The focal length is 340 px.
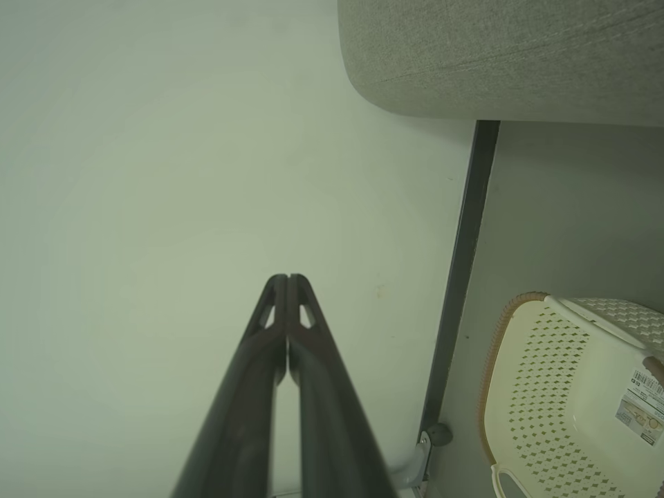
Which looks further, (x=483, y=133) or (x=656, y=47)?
(x=483, y=133)

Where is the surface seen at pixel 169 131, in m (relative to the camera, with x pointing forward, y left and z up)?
(0.545, 0.263, 0.192)

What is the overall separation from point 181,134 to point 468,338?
29.09 inches

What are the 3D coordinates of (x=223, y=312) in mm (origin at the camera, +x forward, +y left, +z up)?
(691, 228, -134)

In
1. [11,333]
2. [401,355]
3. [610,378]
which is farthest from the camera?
[401,355]

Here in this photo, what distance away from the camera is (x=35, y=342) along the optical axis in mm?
597

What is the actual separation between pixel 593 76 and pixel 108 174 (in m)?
0.62

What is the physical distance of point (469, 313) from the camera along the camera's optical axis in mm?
800

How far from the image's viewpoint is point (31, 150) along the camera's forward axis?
0.50 m

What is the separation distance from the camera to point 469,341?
0.81 m

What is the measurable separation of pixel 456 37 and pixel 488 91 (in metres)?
0.05

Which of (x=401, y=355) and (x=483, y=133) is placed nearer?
(x=483, y=133)

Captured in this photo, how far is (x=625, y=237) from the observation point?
1.548ft

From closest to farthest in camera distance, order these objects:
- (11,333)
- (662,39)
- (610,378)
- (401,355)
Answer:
(662,39), (610,378), (11,333), (401,355)

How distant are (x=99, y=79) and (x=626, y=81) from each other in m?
0.61

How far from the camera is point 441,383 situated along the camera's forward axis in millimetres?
910

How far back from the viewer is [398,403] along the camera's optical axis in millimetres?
914

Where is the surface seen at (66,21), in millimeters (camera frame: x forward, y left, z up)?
(457, 374, 323)

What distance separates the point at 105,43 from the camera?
480mm

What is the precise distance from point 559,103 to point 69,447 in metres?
1.05

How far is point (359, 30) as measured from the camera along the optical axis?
38.1 centimetres

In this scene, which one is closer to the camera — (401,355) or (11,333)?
(11,333)

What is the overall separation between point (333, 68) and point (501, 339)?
491 mm
